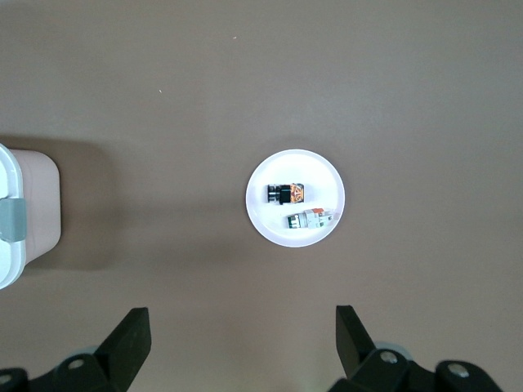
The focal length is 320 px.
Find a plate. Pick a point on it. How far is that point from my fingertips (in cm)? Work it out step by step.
Where the fingertips would meet: at (242, 312), depth ≈ 16.4 cm
Plate: at (298, 167), depth ≈ 59.6 cm
Ahead = object depth − fingertip depth = 59.6 − 16.4 = 43.2 cm
Right of the fingertips ≈ 7.7 cm
Down from the fingertips ≈ -11.7 cm
Total distance = √(ahead² + right² + down²) = √(43.2² + 7.7² + (-11.7)²) = 45.4 cm
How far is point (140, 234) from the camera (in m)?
0.620
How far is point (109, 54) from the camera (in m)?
0.575
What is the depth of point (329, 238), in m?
0.617
